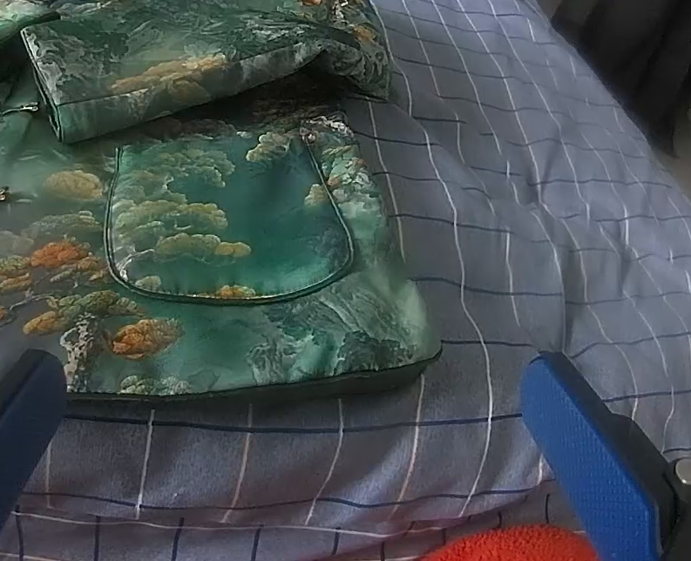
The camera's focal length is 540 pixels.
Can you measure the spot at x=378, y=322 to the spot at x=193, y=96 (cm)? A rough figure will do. 21
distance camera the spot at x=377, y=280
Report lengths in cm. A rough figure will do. 30
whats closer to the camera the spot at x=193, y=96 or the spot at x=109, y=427 spot at x=109, y=427
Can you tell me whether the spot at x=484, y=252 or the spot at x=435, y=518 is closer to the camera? spot at x=435, y=518
